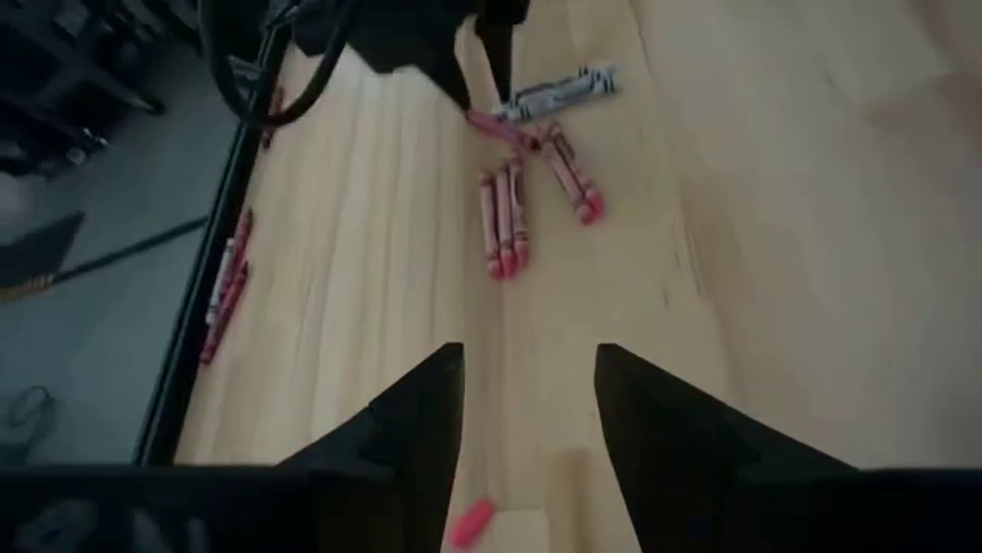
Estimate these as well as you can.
Input: In 3D, how far are the fingertips from the red-pink crayon at <471, 523> (m)?
Output: 0.169 metres
